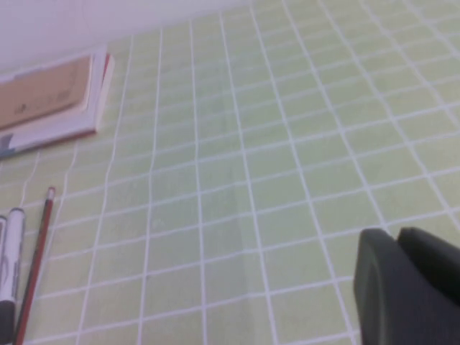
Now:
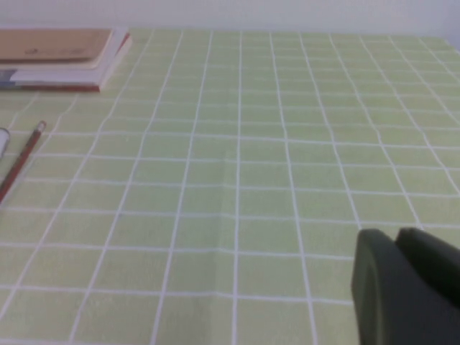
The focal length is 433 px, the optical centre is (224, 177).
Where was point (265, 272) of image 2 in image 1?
[300, 311]
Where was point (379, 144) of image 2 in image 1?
[389, 118]
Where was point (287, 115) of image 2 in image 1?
[286, 108]
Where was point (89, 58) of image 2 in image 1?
[77, 101]
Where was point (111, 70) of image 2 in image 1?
[102, 104]
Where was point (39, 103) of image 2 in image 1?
[43, 164]
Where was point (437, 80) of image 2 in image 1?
[438, 13]
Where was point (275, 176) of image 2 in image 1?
[289, 189]
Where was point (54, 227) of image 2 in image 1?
[90, 307]
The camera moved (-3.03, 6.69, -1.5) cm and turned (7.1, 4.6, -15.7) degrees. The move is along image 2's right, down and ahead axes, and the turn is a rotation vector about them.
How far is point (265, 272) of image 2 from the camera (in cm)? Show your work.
Same point in image 1: (300, 311)
Lens distortion: small
With the camera's turn undone = (300, 311) rotated by (-7.1, -4.6, 15.7) degrees = (220, 382)
Disparity in y = 382 - 272 = 110 px
Pixels from centre = 382 - 177 = 205 px
Depth = (focal length * move down - pixels from centre * move ahead) / disparity = (433 * 6.69 - 205 * (-1.5)) / 110 = (2896.77 - (-307.5)) / 110 = 3204.27 / 110 = 29.1 cm
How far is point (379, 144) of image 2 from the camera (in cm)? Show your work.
Same point in image 1: (389, 118)
Lens distortion: small
With the camera's turn undone = (389, 118) rotated by (-7.1, -4.6, 15.7) degrees = (352, 213)
Disparity in y = 213 - 144 = 69 px
Pixels from centre = 213 - 177 = 36 px
Depth = (focal length * move down - pixels from centre * move ahead) / disparity = (433 * 6.69 - 36 * (-1.5)) / 69 = (2896.77 - (-54)) / 69 = 2950.77 / 69 = 42.8 cm
